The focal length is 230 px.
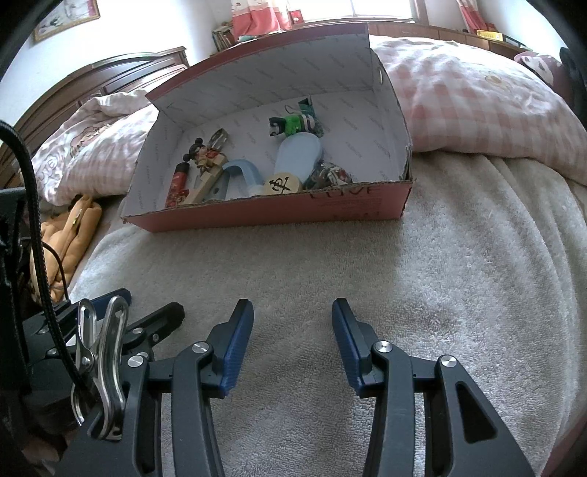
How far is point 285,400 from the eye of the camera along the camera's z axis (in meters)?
0.101

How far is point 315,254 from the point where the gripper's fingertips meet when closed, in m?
0.046

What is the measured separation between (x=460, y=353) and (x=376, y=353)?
68 mm

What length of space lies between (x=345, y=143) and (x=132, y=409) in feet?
0.752

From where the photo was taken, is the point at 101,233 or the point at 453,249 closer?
the point at 453,249

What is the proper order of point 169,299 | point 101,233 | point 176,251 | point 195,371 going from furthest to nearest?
point 101,233 > point 176,251 > point 169,299 > point 195,371

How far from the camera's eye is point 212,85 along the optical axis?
0.206 meters

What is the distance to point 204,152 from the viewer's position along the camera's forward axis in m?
0.207

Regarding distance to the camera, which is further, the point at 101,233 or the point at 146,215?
the point at 101,233

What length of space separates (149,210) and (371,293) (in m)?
0.261

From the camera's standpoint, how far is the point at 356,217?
16.3 cm

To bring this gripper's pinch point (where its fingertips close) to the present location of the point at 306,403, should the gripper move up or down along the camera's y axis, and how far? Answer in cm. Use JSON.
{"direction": "down", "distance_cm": 4.6}

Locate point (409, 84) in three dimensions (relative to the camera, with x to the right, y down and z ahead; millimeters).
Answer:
(131, -183, 179)

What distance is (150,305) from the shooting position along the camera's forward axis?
6.55 inches

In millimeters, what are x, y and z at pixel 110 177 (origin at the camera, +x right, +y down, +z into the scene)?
(-344, -131, 305)

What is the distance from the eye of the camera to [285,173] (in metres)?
0.170

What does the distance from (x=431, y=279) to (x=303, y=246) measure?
93 mm

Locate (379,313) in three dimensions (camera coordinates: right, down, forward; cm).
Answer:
(5.0, 3.9, 12.0)

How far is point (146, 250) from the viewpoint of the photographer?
0.720ft

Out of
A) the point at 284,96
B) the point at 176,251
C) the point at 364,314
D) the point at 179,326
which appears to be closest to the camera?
the point at 364,314

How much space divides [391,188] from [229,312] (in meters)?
0.132

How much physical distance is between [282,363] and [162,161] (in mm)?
284

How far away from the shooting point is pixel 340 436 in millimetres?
82

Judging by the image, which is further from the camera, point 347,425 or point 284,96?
point 284,96

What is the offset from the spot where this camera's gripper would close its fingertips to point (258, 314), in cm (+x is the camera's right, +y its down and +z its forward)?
(-2.4, 0.7, 1.0)

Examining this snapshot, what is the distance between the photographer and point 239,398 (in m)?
0.106

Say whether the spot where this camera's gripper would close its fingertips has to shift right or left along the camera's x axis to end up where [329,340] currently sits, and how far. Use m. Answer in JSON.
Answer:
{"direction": "right", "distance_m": 0.019}
